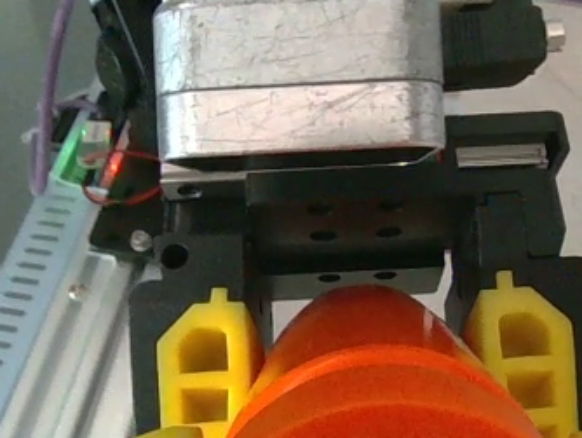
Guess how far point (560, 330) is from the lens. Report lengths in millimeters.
Approximately 143 millimeters.
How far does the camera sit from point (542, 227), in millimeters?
It's roughly 149 millimeters from the lens.
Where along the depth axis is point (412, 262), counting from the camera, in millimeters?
That's 187 millimeters.
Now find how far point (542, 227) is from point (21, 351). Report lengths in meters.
It comes to 0.346 meters.
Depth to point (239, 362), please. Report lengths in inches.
It's about 5.8 inches away.
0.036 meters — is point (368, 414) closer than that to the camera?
No
